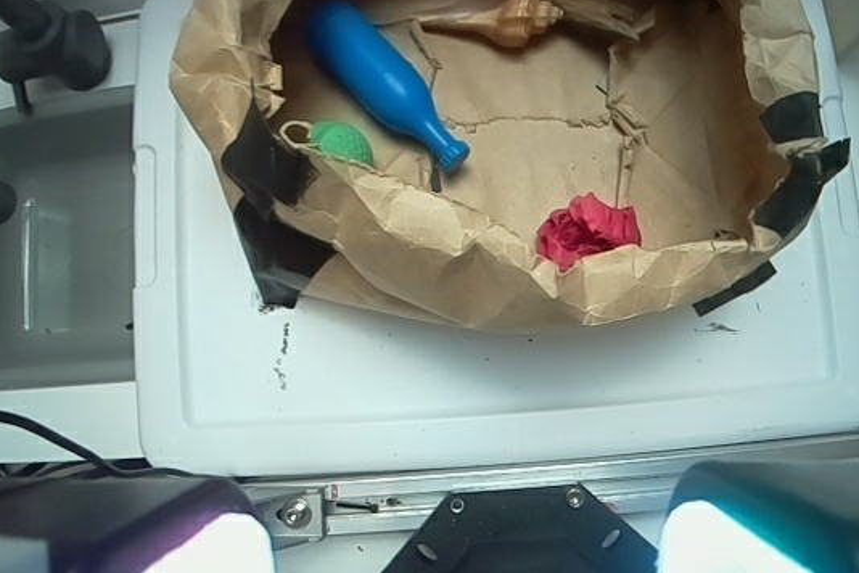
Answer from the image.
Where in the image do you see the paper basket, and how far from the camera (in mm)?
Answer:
(x=493, y=274), 184 mm
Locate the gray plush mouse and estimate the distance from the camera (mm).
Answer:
No gray plush mouse in this image.
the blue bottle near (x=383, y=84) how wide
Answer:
35 mm.
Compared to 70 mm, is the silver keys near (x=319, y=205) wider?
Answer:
Can't see any silver keys.
